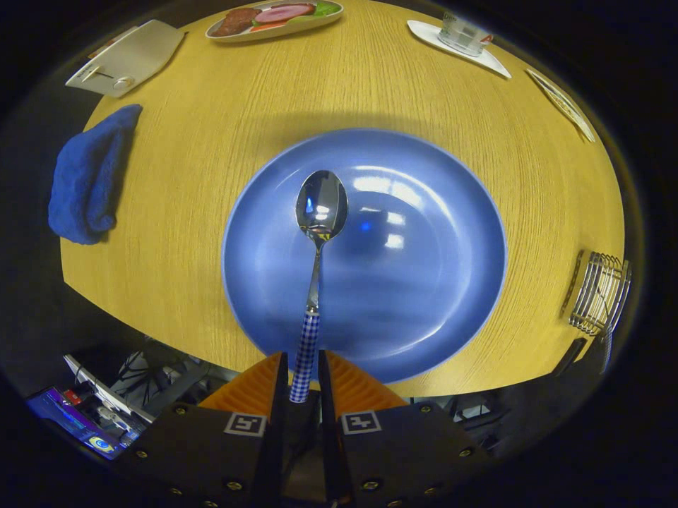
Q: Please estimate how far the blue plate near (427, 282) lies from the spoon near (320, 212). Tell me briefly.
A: Estimated: 96 millimetres.
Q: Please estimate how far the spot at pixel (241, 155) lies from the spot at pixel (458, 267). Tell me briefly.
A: Estimated: 198 millimetres.
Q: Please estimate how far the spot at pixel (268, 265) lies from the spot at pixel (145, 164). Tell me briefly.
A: Estimated: 192 millimetres.
